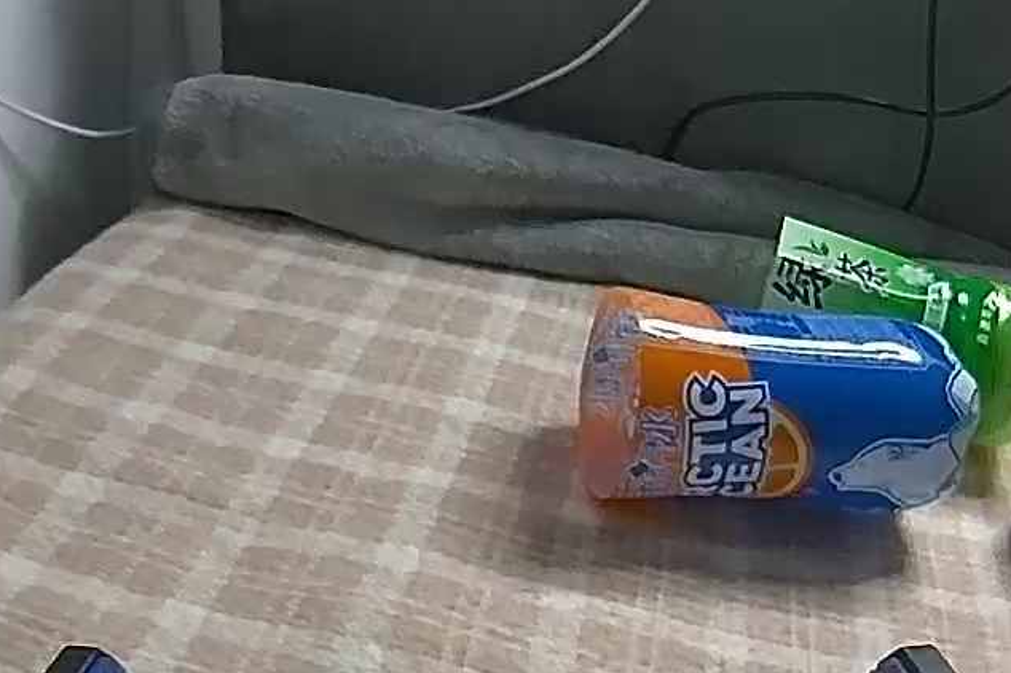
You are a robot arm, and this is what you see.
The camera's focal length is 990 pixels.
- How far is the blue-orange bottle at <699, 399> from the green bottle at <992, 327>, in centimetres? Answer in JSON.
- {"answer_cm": 14.3}
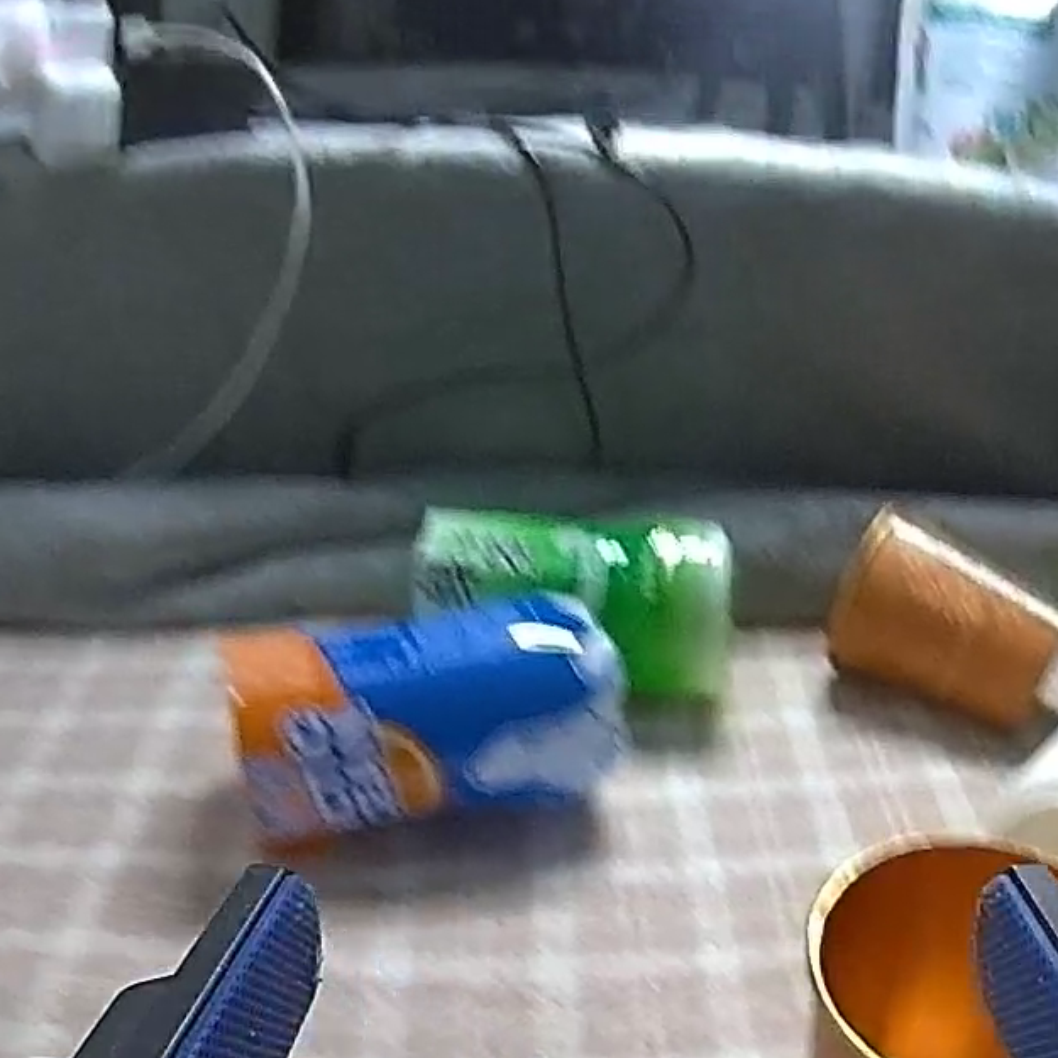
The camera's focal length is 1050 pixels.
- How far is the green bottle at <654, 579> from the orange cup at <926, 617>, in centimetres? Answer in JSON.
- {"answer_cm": 10.5}
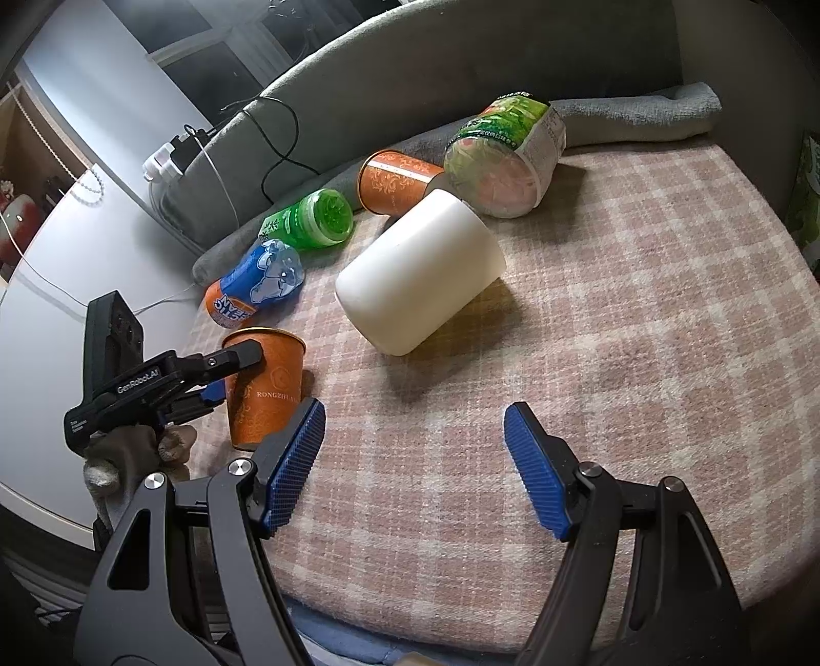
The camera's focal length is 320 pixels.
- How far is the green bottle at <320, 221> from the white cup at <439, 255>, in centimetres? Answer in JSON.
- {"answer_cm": 18.9}
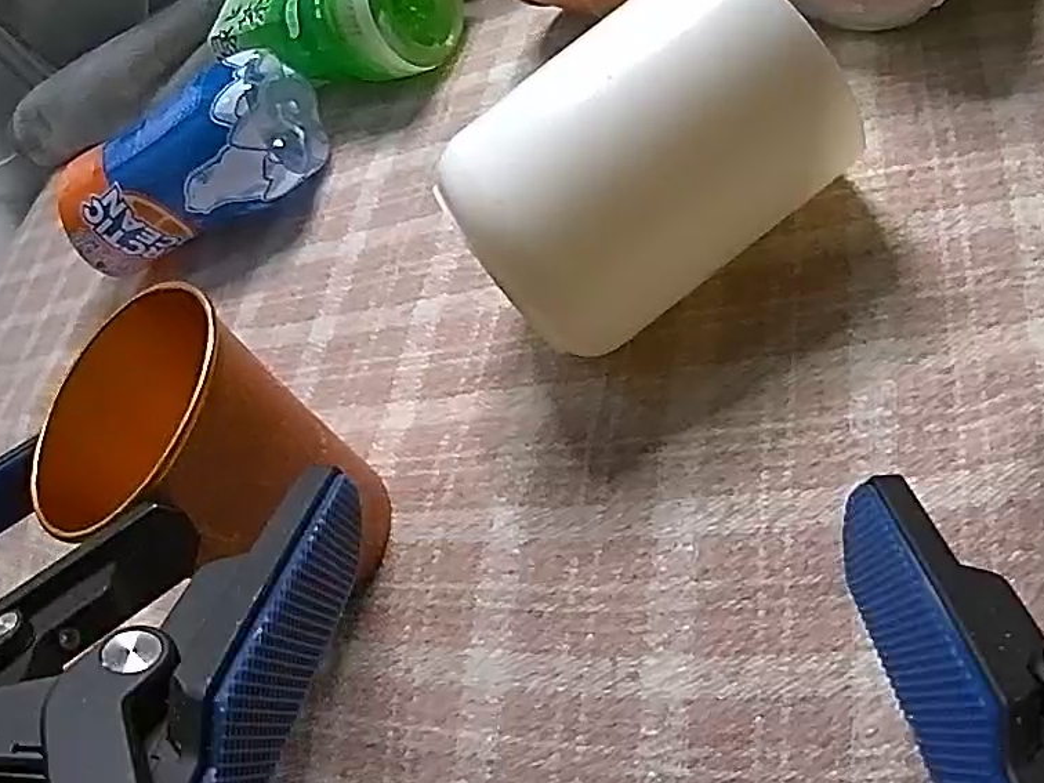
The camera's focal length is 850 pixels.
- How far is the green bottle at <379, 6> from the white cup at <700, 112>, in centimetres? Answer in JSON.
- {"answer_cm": 18.8}
